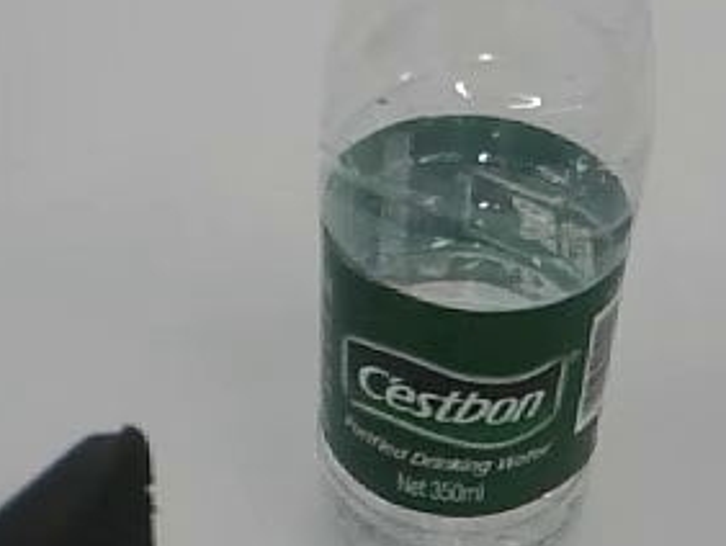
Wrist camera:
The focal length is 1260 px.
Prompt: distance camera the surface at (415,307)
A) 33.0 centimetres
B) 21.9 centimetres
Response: B

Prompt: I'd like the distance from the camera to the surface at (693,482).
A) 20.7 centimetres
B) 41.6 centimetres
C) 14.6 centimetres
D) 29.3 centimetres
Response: D

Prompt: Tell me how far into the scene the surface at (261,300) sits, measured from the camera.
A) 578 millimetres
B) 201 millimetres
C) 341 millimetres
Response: C

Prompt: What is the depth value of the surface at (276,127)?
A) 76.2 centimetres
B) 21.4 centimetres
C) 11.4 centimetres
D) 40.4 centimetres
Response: D

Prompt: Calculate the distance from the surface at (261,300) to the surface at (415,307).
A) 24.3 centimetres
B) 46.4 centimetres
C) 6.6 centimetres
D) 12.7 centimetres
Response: D

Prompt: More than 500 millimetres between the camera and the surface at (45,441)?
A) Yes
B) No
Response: B

